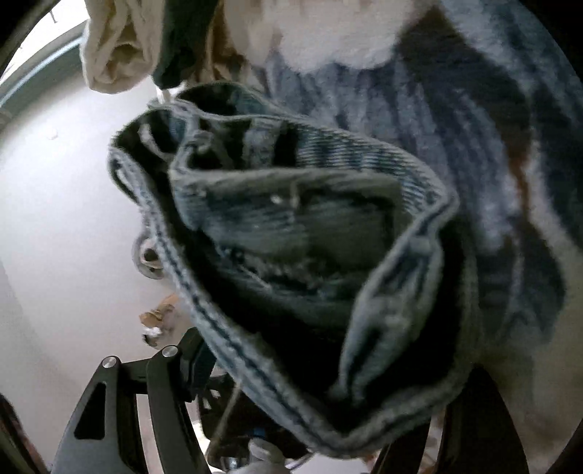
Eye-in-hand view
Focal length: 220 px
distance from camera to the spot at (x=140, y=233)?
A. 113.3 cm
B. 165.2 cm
B.
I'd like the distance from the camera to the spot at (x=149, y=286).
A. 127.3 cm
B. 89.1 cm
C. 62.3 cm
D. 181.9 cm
D.
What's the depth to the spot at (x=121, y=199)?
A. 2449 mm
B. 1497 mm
B.
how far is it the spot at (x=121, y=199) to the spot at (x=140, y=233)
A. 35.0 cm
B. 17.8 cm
A.
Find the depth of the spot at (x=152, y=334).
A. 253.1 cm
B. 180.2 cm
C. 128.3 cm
B.
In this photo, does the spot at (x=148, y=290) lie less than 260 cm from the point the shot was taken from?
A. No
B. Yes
B.
